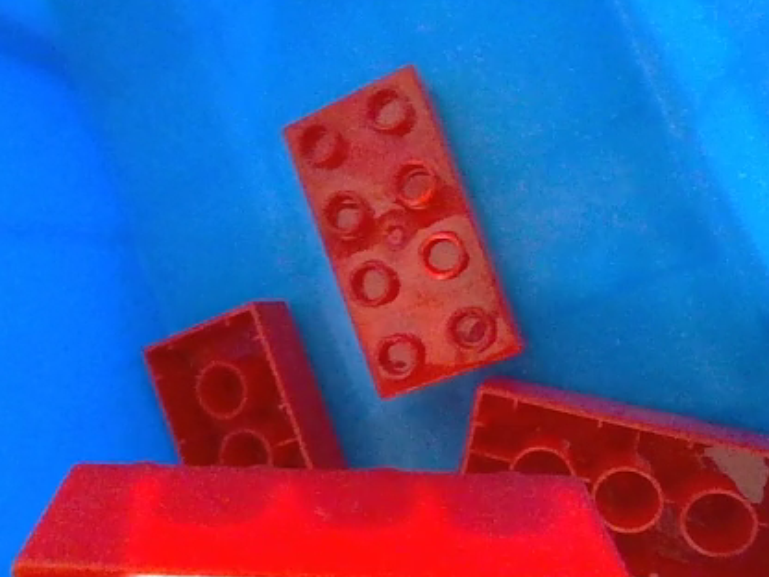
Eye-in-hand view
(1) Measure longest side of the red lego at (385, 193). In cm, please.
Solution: 6.2
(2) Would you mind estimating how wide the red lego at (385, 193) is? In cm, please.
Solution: 3.1
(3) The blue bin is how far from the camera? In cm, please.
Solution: 14.8
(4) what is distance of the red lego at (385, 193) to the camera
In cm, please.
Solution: 15.3
